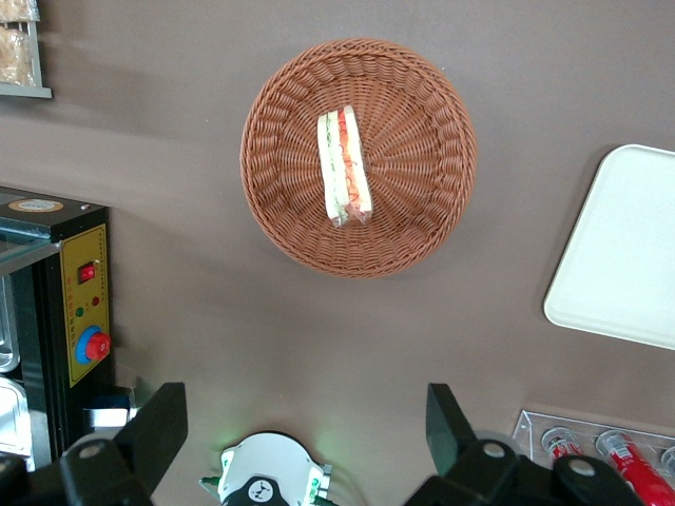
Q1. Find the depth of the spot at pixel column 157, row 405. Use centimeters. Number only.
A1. 12.8

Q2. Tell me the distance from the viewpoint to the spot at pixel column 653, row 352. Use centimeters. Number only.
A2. 61.4

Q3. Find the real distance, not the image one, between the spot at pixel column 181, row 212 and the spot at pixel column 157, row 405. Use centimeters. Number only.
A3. 52.6

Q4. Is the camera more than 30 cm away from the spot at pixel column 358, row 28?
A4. Yes

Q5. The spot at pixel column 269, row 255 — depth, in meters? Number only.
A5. 0.619

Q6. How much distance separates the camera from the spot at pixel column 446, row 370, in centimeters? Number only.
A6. 65.8

